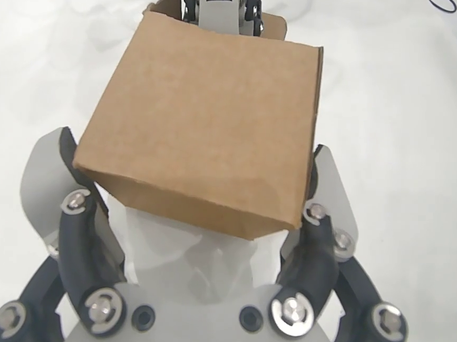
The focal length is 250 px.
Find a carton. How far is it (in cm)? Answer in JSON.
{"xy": [204, 132], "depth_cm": 9.1}
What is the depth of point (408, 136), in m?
0.18
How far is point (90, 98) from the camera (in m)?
0.19
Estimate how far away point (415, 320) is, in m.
0.13
